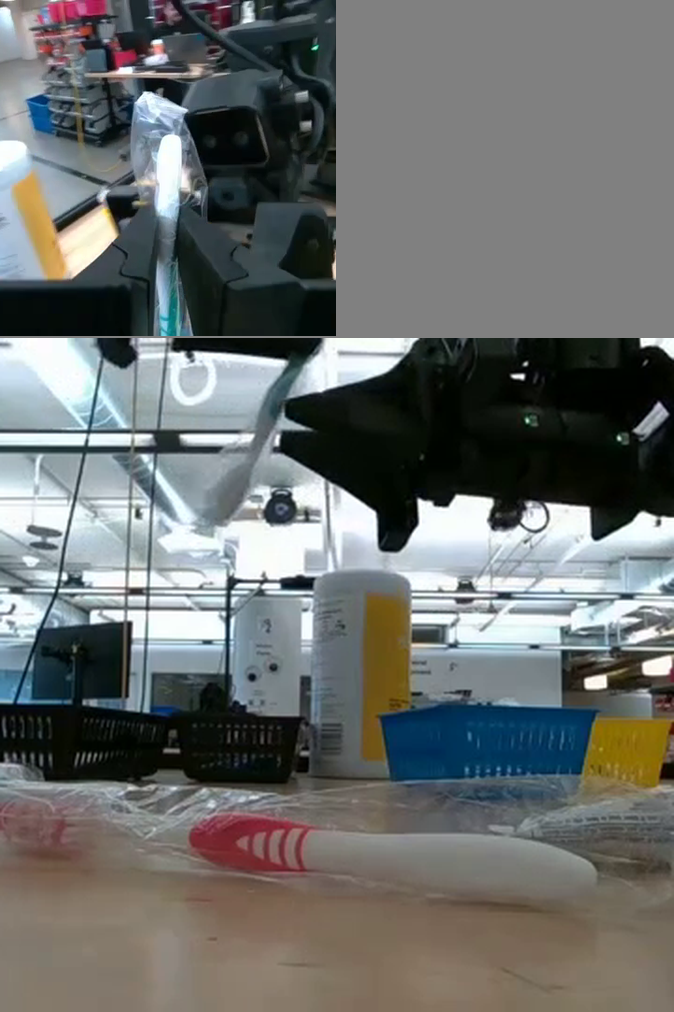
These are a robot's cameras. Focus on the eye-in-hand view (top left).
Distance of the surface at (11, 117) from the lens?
~4.63 meters
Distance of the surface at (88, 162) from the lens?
~2.95 meters
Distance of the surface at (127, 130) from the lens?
~3.54 meters
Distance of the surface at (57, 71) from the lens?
~3.35 meters
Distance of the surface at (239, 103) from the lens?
~0.16 meters
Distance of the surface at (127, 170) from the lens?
~2.72 meters
